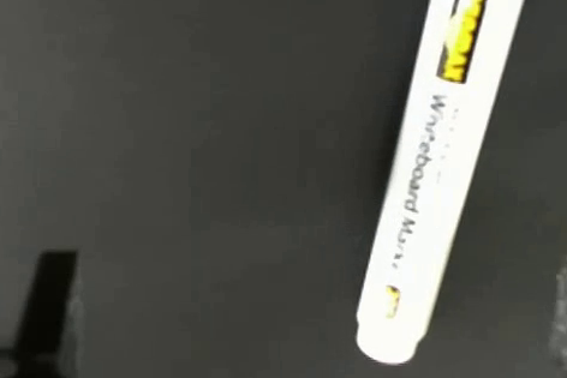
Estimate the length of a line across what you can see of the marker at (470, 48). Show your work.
Physical span ≈ 1.6 cm
Edge pixels: (420, 35), (507, 58)
Span in pixels = √((507 − 420)² + (58 − 35)²) = 90 px
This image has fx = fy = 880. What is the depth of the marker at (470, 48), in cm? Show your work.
Distance from the camera = focal length × physical span / span in pixels = 880 × 1.6 / 90 = 15.6 cm
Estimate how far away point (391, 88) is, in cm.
18.1
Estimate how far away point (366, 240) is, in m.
0.199
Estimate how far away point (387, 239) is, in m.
0.187
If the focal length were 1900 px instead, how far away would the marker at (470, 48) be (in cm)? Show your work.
Distance from the camera = focal length × physical span / span in pixels = 1900 × 1.6 / 90 = 33.8 cm
